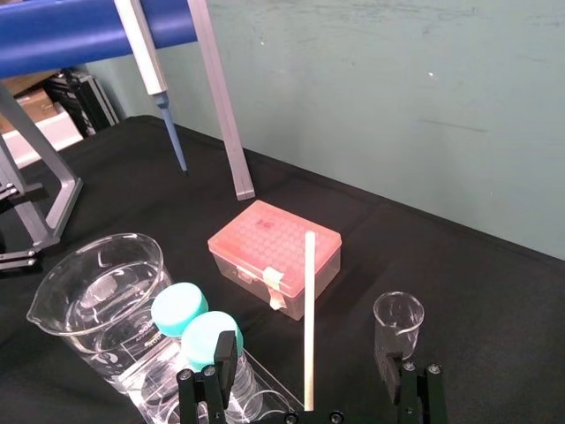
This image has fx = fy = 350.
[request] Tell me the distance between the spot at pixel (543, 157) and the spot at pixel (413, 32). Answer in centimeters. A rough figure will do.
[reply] ~30cm.
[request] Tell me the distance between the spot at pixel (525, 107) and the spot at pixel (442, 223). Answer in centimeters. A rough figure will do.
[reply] ~29cm.
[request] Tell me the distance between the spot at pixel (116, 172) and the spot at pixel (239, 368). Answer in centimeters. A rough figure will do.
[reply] ~51cm.
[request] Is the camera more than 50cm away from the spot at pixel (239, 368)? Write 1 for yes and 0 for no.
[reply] 0
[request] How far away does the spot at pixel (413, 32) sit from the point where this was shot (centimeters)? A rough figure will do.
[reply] ~58cm.
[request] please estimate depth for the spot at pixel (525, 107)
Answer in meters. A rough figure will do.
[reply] ~0.54m.
